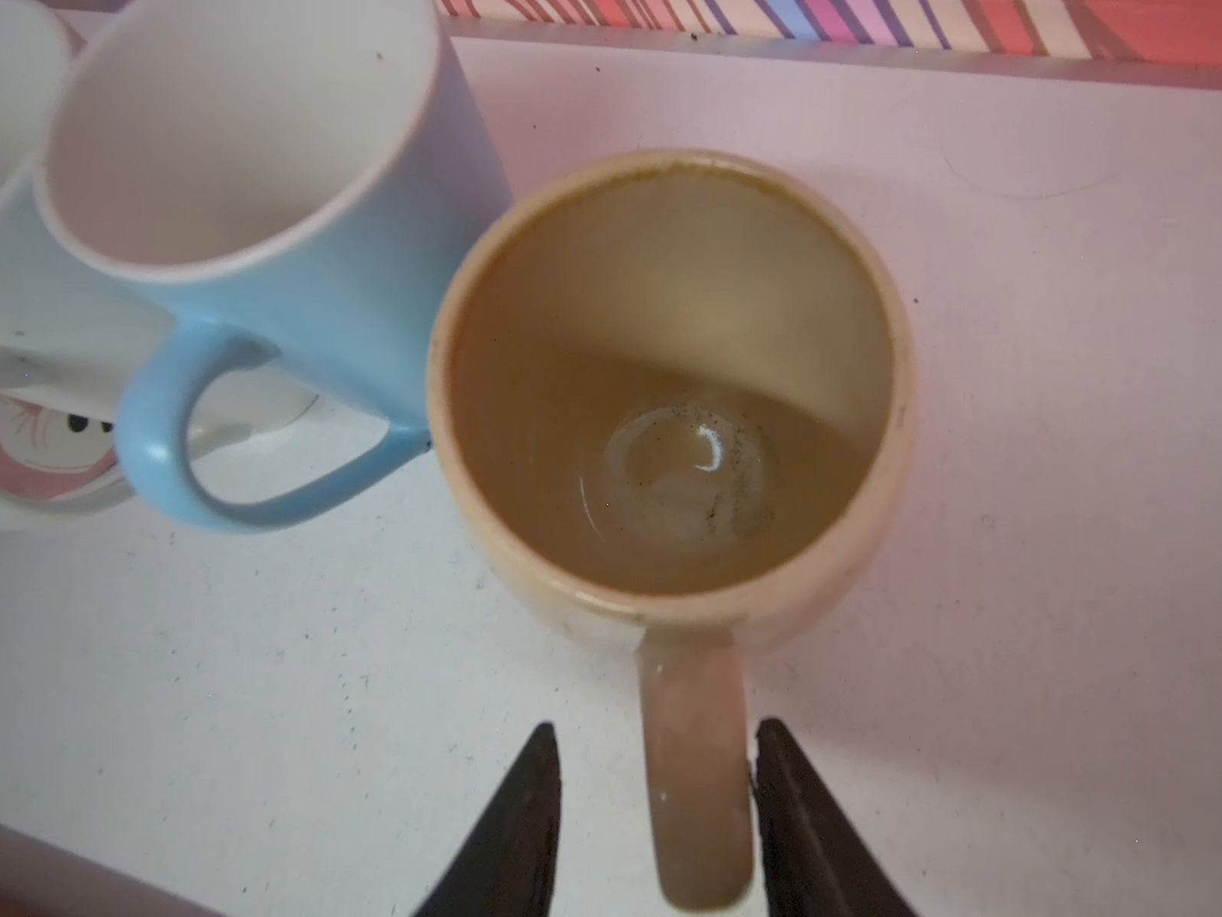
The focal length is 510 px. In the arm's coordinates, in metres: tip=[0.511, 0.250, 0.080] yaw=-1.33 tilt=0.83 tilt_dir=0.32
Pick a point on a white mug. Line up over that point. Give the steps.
White mug: pixel (50, 332)
Going straight down, the gripper lands at: (657, 750)
Gap right in the image ≈ -0.134 m
Gap up in the image ≈ 0.077 m
Image right, in the arm's axes = (cos(yaw), sin(yaw)) = (cos(-1.33), sin(-1.33)) = (0.238, -0.971)
Image up, in the arm's axes = (-sin(yaw), cos(yaw)) = (0.971, 0.238)
Move = gap right × image right + gap up × image up = -0.134 × (0.238, -0.971) + 0.077 × (0.971, 0.238) = (0.043, 0.148) m
Target = tip + move = (0.511, 0.250) + (0.043, 0.148) = (0.554, 0.398) m
Length of the move = √(0.043² + 0.148²) = 0.154 m
Lined up to begin with (within 0.02 m)? 0.154 ≥ 0.02, so no
